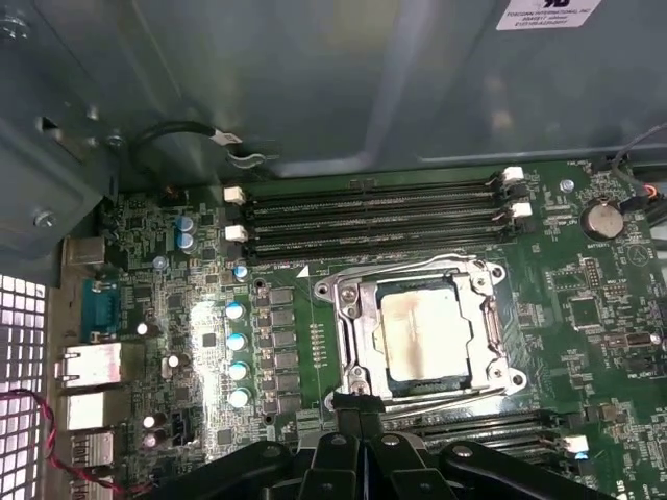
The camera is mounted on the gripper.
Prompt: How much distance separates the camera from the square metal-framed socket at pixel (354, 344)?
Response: about 8.2 inches

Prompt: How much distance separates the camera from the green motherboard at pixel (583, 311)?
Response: about 8.8 inches

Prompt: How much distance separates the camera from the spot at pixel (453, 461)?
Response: about 4.1 inches

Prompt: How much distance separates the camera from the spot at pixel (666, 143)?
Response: about 9.5 inches

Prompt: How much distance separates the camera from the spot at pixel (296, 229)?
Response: about 8.7 inches

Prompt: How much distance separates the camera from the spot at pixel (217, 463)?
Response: about 3.8 inches

